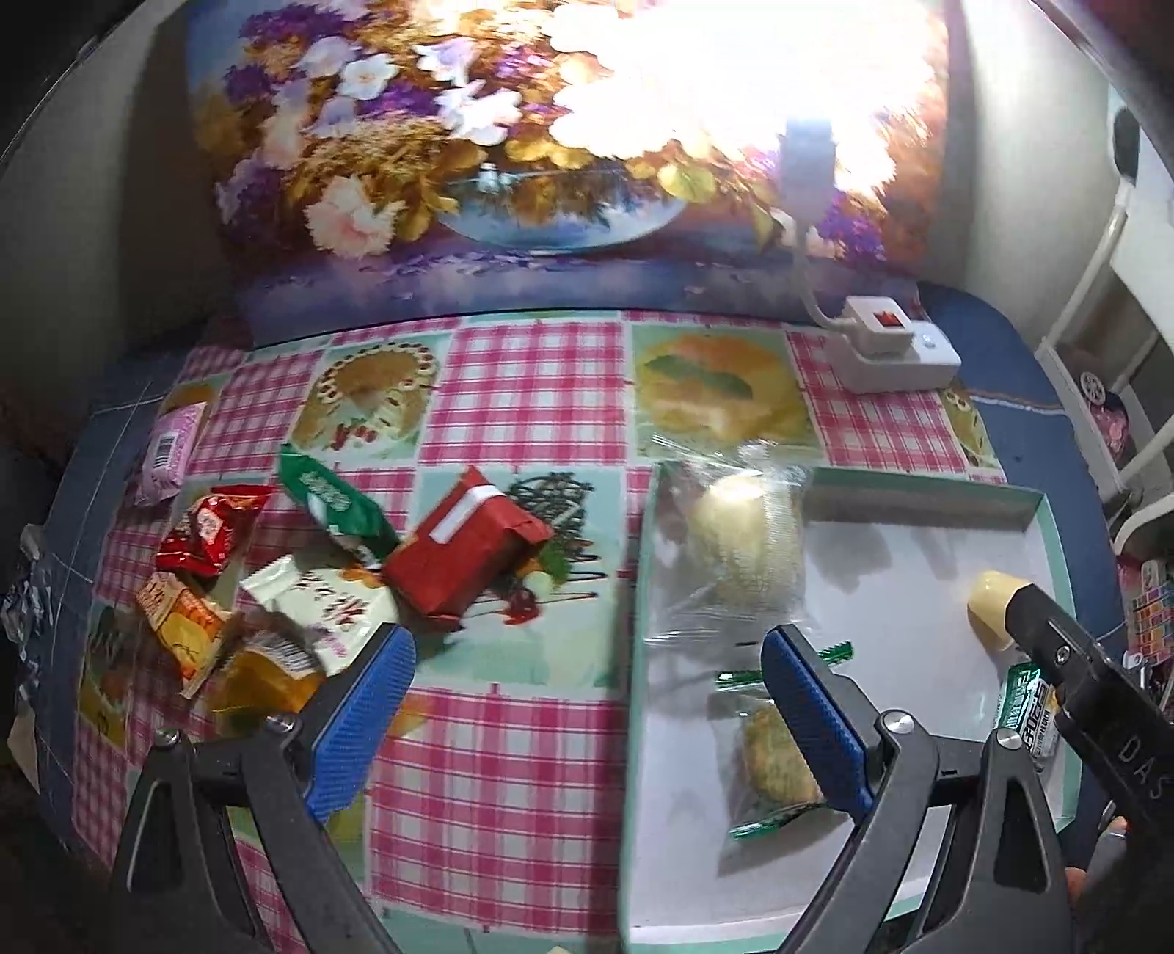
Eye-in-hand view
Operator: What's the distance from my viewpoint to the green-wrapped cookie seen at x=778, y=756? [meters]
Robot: ~0.155 meters
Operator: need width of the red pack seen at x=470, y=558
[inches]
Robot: ~1.8 inches
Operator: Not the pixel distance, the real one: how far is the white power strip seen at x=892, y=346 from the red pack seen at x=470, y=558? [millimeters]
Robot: ~293 millimeters
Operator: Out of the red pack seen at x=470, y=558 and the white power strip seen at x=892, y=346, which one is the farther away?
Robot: the white power strip
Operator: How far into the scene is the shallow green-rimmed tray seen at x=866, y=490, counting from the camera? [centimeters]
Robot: ~21.7 centimeters
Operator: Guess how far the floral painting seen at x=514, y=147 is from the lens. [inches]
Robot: ~8.9 inches
